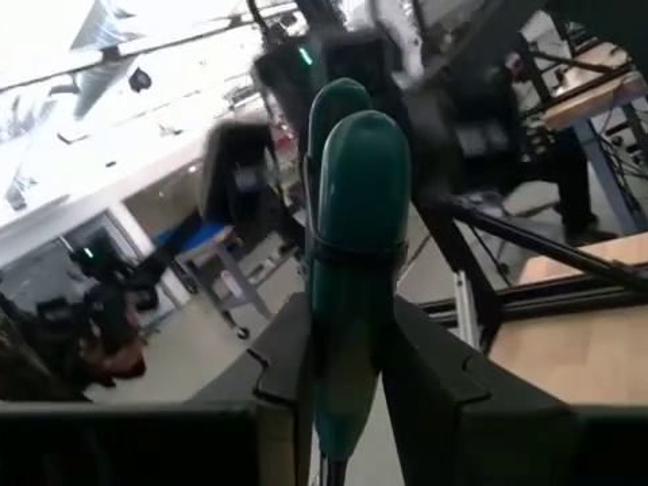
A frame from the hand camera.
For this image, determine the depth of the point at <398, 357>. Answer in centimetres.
8.6 cm
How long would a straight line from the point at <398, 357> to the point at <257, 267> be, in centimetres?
404.2 cm
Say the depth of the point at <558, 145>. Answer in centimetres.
188.5 cm
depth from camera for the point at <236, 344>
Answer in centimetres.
382.8 cm
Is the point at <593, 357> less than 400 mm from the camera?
No
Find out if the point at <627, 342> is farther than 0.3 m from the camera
Yes
